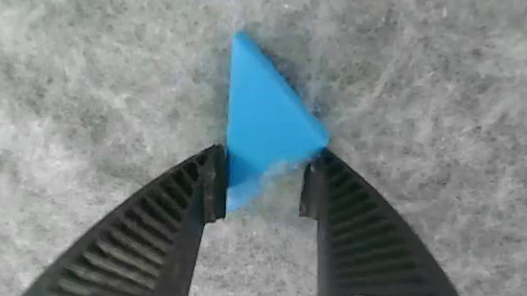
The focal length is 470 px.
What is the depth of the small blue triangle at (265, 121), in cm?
11.6
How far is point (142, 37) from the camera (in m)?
0.116
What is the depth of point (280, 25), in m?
0.115
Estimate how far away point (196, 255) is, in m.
0.108
